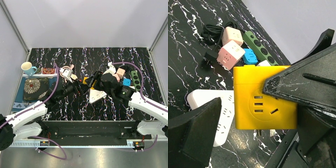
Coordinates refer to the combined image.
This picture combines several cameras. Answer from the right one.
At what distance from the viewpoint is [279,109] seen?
120 millimetres

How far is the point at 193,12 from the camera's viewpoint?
497mm

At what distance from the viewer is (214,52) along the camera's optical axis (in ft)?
1.352

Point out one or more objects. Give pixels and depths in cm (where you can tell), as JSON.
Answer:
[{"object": "green strip", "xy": [260, 47], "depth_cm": 57.2}, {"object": "blue cube", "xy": [250, 56], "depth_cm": 52.2}, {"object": "black cable", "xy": [213, 31]}]

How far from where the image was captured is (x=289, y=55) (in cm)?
74.0

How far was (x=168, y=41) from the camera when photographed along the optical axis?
385 mm

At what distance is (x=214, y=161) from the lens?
302 millimetres

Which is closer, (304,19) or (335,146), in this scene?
(335,146)

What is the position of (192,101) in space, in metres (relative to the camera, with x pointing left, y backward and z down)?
(0.128, -0.299, 0.037)

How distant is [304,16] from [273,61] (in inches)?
11.25

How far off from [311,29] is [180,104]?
63.5 centimetres

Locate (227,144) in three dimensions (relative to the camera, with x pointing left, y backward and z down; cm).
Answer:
(5.9, -33.6, 14.8)

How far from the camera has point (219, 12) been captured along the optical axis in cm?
58.4

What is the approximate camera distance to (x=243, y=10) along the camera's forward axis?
709 mm

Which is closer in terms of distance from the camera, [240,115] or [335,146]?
[335,146]

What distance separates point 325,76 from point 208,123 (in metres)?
0.105

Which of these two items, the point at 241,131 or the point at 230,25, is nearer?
the point at 241,131

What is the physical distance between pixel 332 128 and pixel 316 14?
0.682 m
